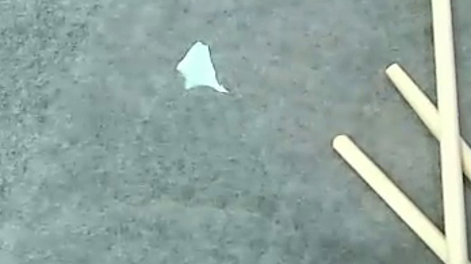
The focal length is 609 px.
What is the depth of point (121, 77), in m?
0.199
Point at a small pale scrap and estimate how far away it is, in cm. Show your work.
Pixel: (198, 68)
Edge pixels: (183, 79), (213, 66)
Apparent size = √((213 - 183)² + (79 - 66)²) = 33 px
True size ≈ 1.0 cm
Depth = focal length × true size / apparent size = 609 × 1.0 / 33 = 18.5 cm
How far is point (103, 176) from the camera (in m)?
0.191
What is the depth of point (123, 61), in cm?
20.0
